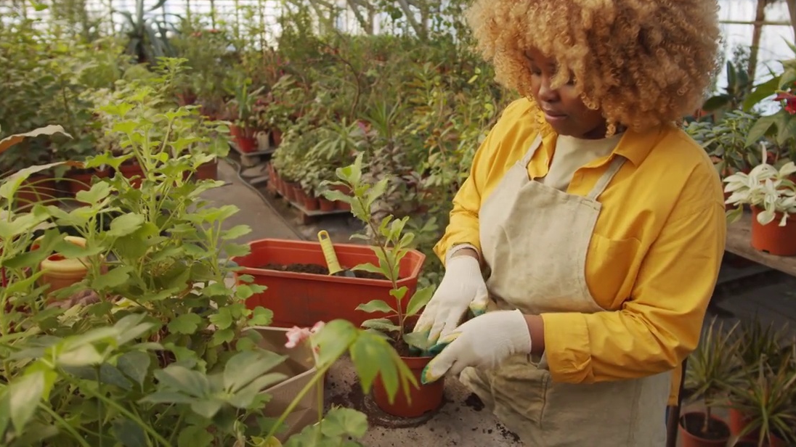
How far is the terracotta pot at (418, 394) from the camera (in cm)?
115.3
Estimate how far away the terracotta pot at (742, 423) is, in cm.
248.2
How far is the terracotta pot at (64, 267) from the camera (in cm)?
127.5
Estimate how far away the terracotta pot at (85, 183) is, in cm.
272.3
